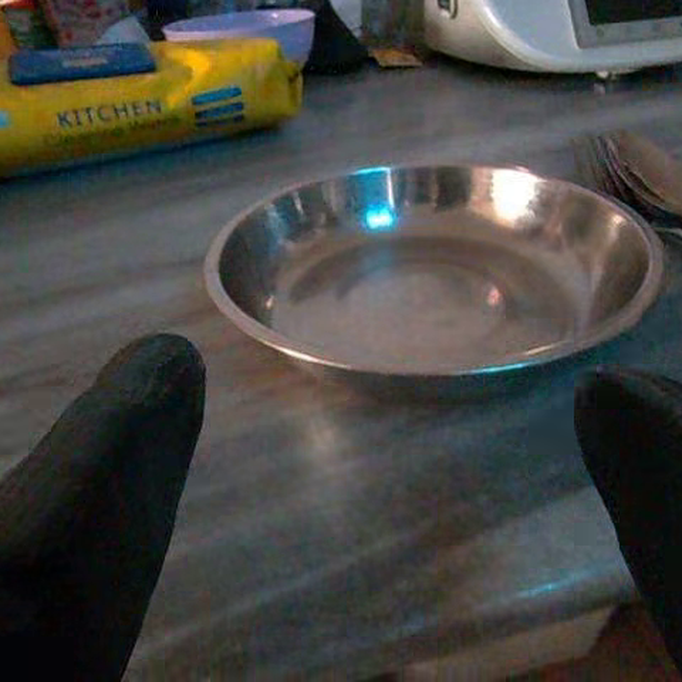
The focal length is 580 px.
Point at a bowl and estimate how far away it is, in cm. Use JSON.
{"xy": [439, 280], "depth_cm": 23.3}
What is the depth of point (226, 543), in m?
0.146
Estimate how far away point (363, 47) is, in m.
0.586
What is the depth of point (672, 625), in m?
0.073
